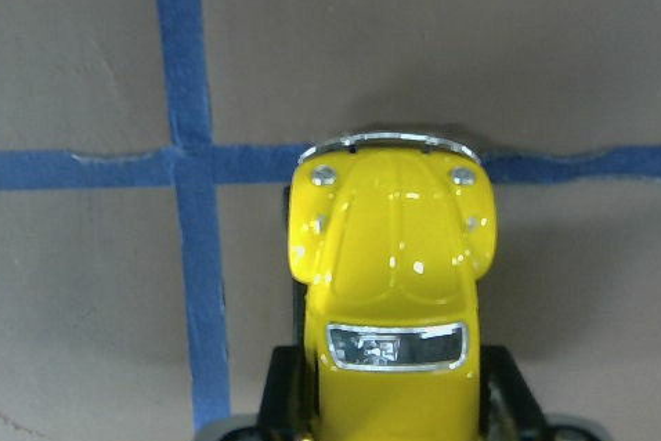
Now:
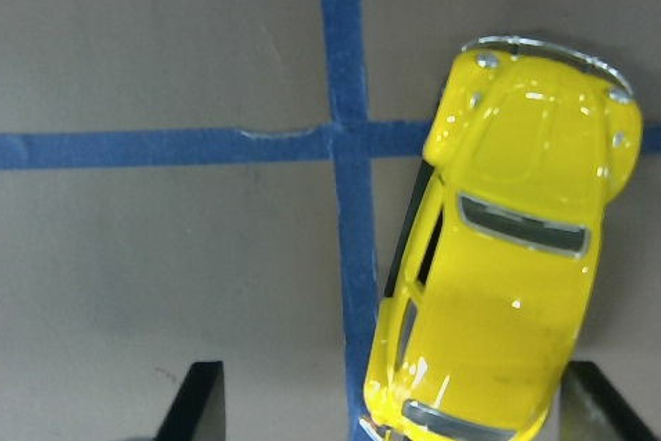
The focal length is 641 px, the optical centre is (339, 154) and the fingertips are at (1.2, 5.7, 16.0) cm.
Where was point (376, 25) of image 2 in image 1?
[220, 42]
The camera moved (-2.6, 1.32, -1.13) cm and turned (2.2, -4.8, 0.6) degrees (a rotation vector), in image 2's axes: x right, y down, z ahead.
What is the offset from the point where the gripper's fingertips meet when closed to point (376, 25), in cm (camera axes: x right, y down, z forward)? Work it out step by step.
In image 1: (220, 42)
Lens distortion: small
Without the rotation = (220, 42) rotated by (-2.2, 4.8, -0.6) degrees = (274, 69)
Parallax in x = 274 − 376 = -102 px
Pixels from centre = 274 − 339 = -65 px
Depth = (focal length × move right − pixels from centre × move ahead) / parallax = (641 × (-2.6) − (-65) × (-1.13)) / (-102) = (-1666.6 − 73.45) / (-102) = -1740.05 / (-102) = 17.1 cm
Right of the camera = (x − centre x) × depth / focal length = (376 − 339) × 17.1 / 641 = 1.0 cm
Down from the camera = (y − centre y) × depth / focal length = (25 − 154) × 17.1 / 641 = -3.4 cm
Offset = (right, down, depth) − fingertips = (1.0, -3.4, 17.1) − (1.2, 5.7, 16.0) = (-0.2, -9.1, 1.1) cm
Would closing now pinch that exact spot? no
